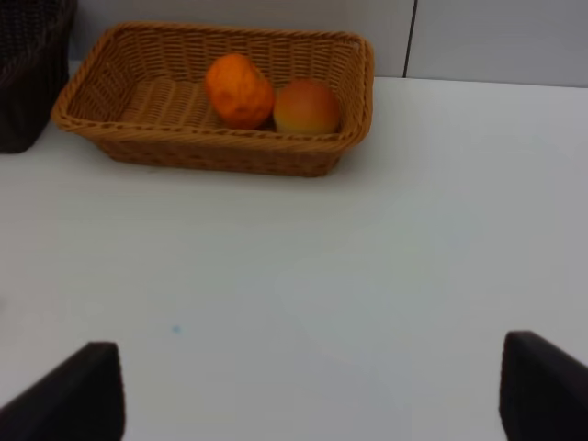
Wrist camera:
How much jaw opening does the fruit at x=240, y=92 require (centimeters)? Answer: ~7.0 centimeters
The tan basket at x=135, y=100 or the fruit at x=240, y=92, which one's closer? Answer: the fruit
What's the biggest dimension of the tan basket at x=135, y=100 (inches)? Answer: ~10.8 inches
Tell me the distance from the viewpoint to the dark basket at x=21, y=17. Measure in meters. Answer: ~0.602 meters
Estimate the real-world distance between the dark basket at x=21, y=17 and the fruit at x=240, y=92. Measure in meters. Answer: ~0.285 meters
